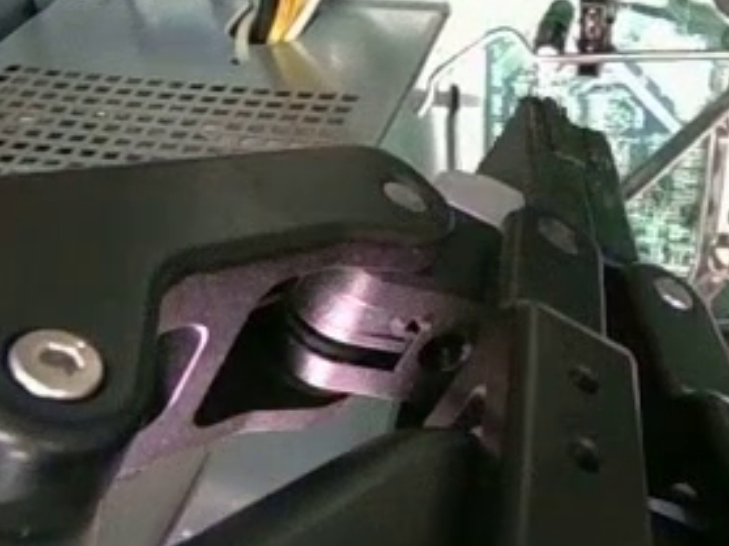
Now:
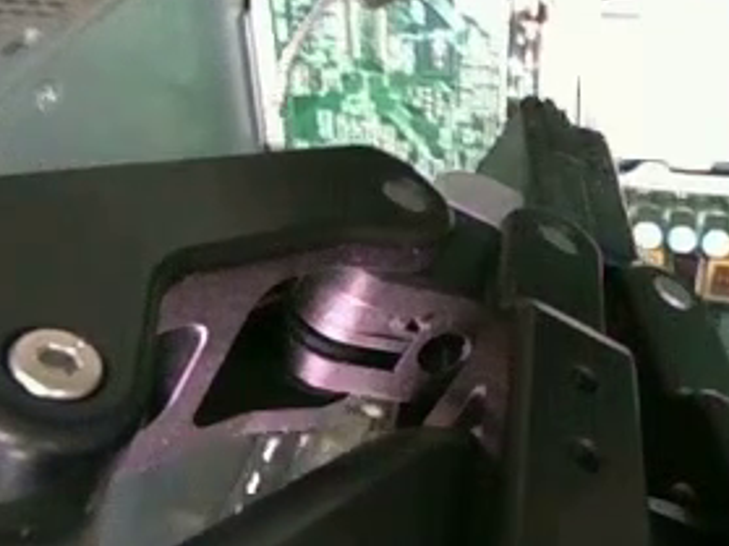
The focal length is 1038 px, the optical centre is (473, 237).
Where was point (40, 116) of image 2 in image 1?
hidden
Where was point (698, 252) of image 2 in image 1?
out of view
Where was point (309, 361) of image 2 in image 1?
moved
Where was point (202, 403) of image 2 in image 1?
on the gripper
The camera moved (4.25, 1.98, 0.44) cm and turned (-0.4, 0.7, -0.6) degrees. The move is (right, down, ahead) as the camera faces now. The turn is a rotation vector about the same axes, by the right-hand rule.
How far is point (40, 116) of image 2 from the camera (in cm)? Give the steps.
Match in image 1: hidden, so can't triangulate
Depth by eye ≈ 15.5 cm
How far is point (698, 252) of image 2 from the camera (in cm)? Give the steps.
Match in image 1: out of view, so can't triangulate
Depth by eye ≈ 22.2 cm
